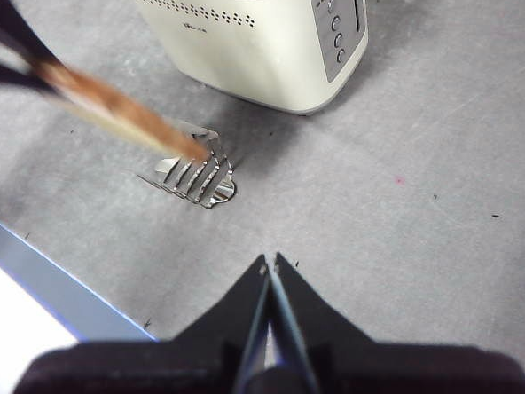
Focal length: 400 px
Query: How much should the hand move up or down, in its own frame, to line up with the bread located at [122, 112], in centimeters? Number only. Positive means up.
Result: +2.3
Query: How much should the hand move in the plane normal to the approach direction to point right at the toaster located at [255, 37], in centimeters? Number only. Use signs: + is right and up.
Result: (-1.4, +6.7)
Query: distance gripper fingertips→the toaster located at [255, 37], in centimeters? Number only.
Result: 29.6
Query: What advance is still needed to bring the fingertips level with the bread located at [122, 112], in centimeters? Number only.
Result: 15.6
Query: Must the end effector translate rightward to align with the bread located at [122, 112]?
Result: No.
